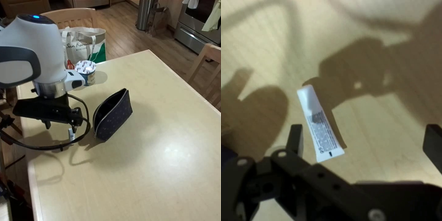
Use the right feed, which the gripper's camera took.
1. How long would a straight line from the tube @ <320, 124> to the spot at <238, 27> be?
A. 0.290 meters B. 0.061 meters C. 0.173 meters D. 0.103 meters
D
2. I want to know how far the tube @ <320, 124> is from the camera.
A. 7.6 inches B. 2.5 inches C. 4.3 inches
A
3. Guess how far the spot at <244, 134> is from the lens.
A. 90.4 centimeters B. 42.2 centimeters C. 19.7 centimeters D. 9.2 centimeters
C
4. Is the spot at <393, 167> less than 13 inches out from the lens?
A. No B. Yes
B
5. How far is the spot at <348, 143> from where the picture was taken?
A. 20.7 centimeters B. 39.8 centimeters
A
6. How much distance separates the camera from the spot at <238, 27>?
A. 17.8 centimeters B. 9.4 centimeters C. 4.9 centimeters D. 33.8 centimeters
A
